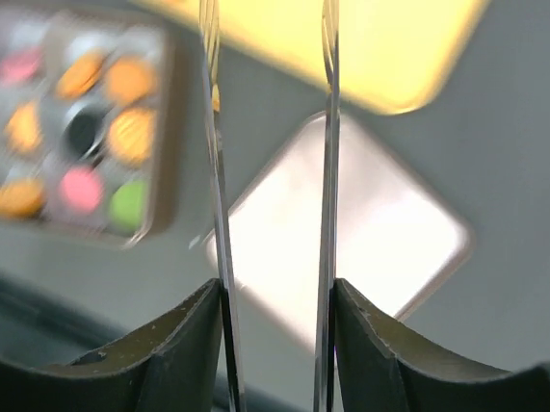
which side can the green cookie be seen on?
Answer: left
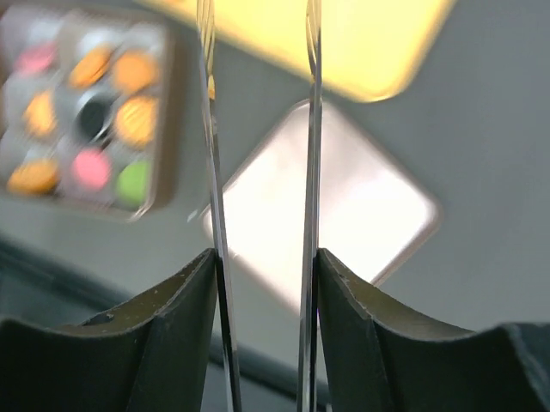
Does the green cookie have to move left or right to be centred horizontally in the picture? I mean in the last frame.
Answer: right
